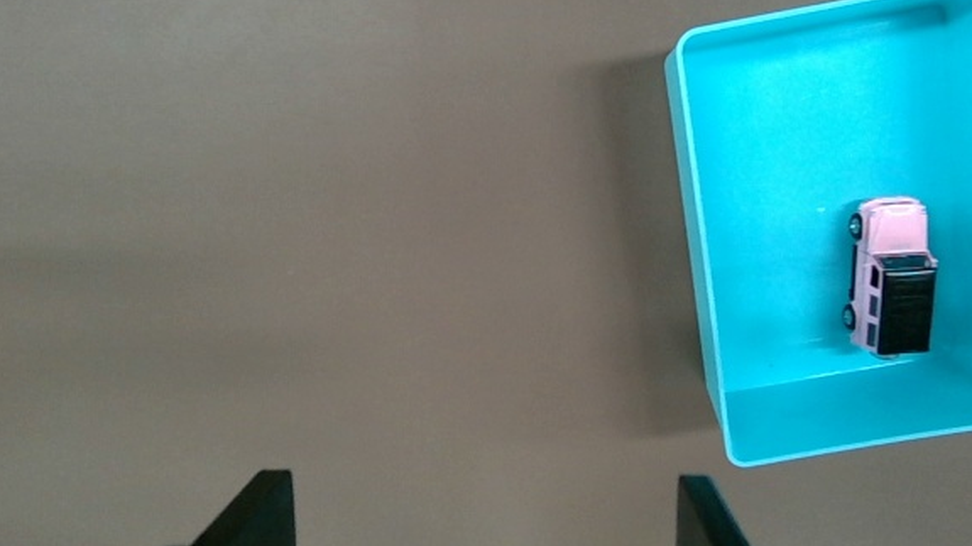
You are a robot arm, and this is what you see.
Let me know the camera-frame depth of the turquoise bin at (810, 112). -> 0.495 m.
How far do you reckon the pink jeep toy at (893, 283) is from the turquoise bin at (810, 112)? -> My estimate is 0.140 m.
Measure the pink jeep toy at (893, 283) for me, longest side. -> Estimated 0.117 m.
